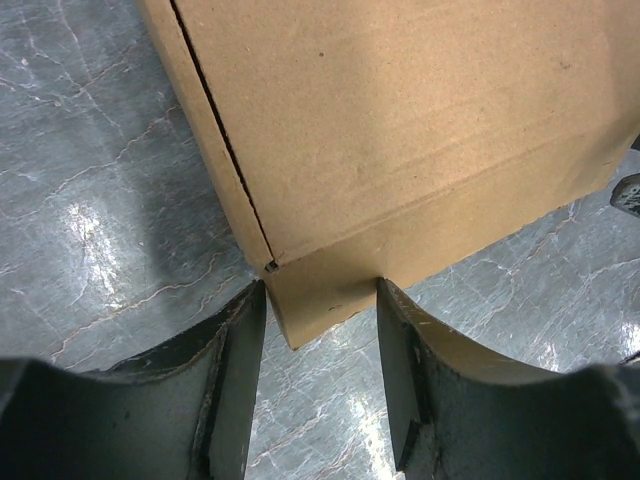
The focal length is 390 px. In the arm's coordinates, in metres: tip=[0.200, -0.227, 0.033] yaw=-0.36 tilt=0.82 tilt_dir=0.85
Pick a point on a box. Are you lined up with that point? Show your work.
Box: at (381, 137)
Where the gripper would land if it went straight down: (319, 292)
Offset right in the image ≈ 0.009 m
Offset up in the image ≈ 0.053 m
Image right, in the arm's axes = (cos(yaw), sin(yaw)) = (cos(-0.36), sin(-0.36)) = (0.936, -0.352)
Image up, in the arm's axes = (-sin(yaw), cos(yaw)) = (0.352, 0.936)
Move = offset right × image right + offset up × image up = 0.009 × (0.936, -0.352) + 0.053 × (0.352, 0.936) = (0.027, 0.046) m
New position = tip + move = (0.200, -0.227) + (0.027, 0.046) = (0.227, -0.181) m
Length of the move = √(0.027² + 0.046²) = 0.053 m
Lined up (within 0.02 m)? 0.053 ≥ 0.02, so no
